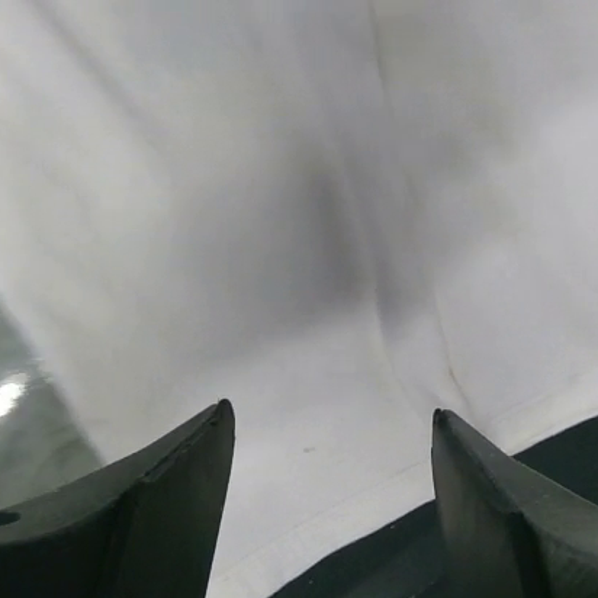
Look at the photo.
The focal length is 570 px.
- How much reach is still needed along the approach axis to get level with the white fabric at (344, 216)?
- about 7.3 centimeters
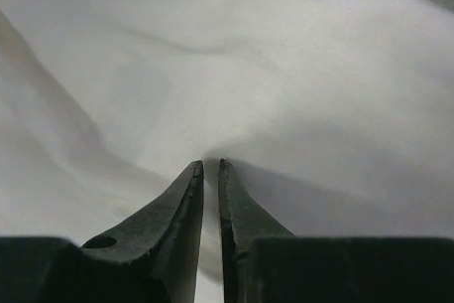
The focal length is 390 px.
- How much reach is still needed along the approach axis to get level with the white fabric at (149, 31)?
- about 4.5 centimeters
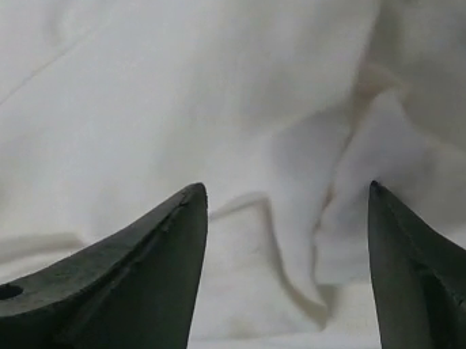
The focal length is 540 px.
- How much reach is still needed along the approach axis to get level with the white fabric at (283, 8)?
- about 4.5 centimeters
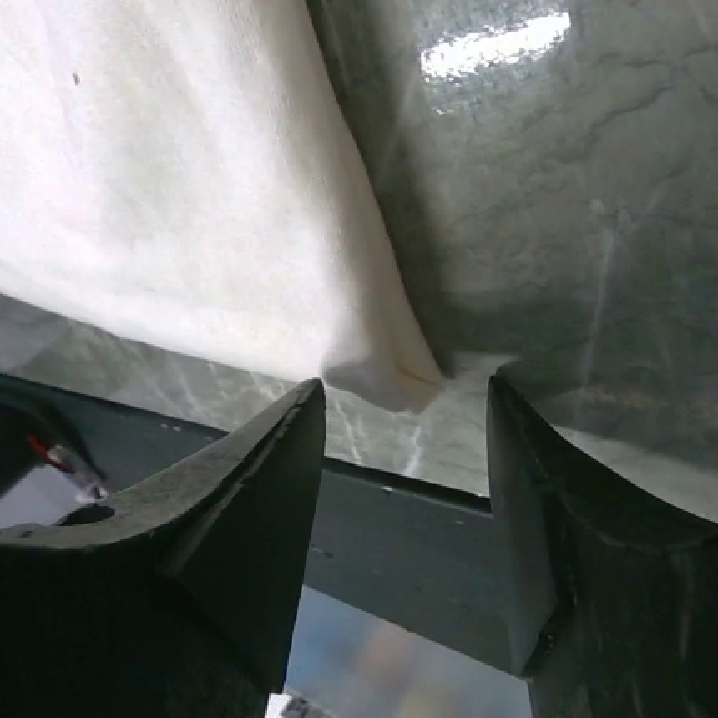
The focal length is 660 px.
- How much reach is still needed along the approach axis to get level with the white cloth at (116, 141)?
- about 2.4 centimeters
